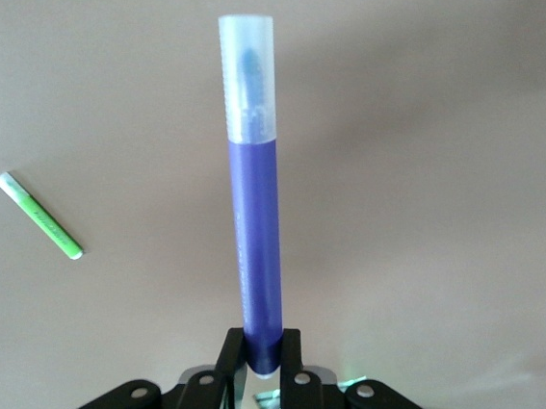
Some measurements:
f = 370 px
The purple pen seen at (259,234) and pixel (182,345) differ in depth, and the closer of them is the purple pen seen at (259,234).
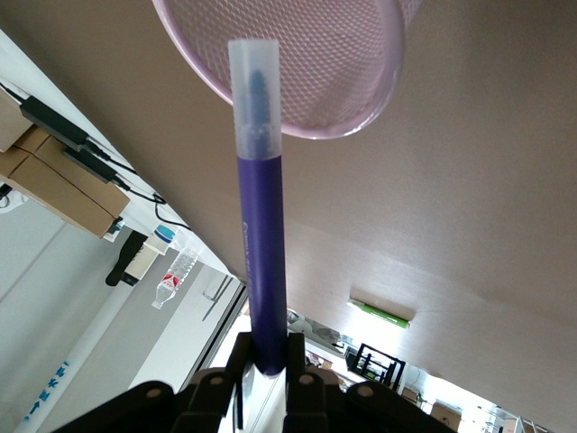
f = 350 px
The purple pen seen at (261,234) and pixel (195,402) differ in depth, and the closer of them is pixel (195,402).
